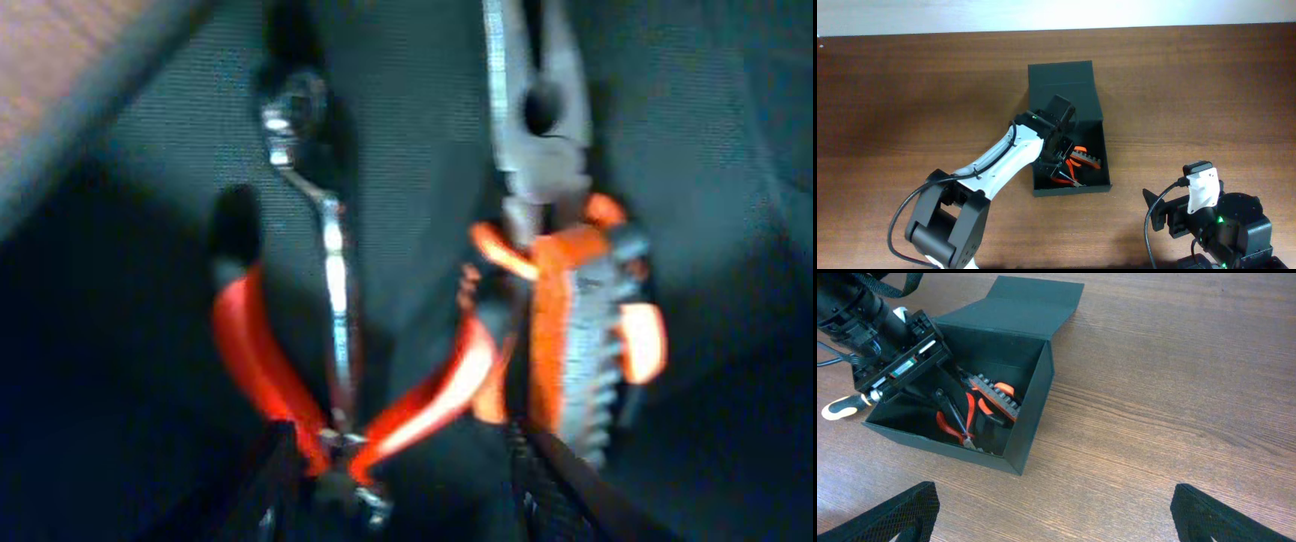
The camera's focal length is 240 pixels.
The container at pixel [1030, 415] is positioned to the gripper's left.
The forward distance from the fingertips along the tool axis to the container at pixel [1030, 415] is 0.222 metres.
